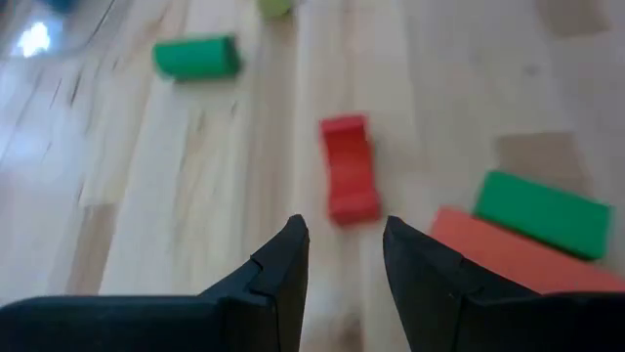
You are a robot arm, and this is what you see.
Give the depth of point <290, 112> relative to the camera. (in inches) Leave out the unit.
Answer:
9.3
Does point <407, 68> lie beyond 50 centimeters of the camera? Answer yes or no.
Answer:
No
